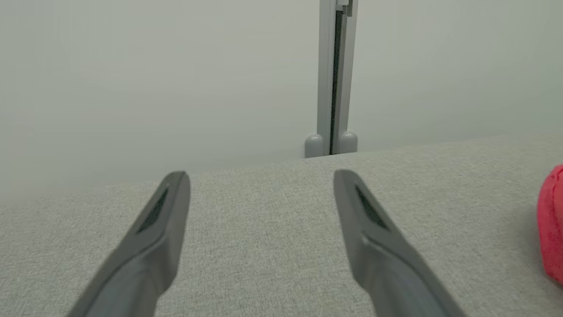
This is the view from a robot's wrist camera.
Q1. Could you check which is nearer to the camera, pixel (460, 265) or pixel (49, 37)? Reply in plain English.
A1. Pixel (460, 265) is nearer.

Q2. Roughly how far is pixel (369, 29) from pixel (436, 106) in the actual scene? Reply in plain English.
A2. Best guess: 235 millimetres.

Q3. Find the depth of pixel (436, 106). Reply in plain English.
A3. About 779 millimetres from the camera.

